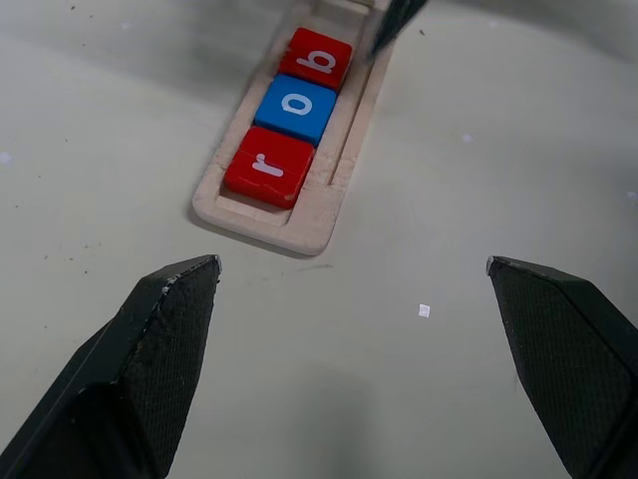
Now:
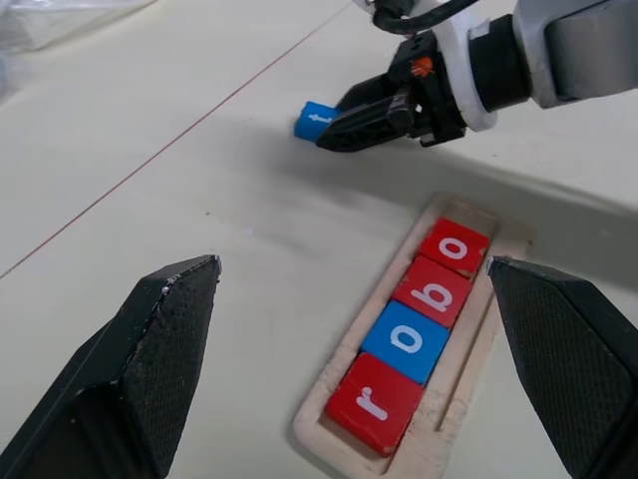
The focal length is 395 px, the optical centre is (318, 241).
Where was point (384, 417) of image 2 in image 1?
[280, 174]
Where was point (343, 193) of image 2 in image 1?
out of view
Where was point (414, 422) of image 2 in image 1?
[308, 180]
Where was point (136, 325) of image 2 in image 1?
on the gripper
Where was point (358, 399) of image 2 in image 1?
[254, 165]
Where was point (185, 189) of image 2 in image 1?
out of view
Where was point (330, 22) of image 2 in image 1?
out of view
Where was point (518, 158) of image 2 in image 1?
out of view
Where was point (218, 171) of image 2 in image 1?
out of view
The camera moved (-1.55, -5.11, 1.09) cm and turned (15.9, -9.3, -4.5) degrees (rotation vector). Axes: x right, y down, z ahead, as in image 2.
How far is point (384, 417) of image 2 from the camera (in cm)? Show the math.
Match in image 1: (280, 174)
Lens distortion: small
Without the rotation = (280, 174) rotated by (-15.9, 9.3, 4.5) degrees = (346, 284)
Disparity in y = 284 - 417 = -133 px
Pixels from centre = 284 - 241 = 43 px
Depth = (focal length · move down - pixels from centre · move ahead) / disparity = (395 · (-5.11) - 43 · 1.09) / (-133) = (-2018.45 - 46.87) / (-133) = -2065.32 / (-133) = 15.5 cm
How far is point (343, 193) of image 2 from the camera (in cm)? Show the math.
Match in image 1: out of view, so can't triangulate
Depth by eye ≈ 24.2 cm
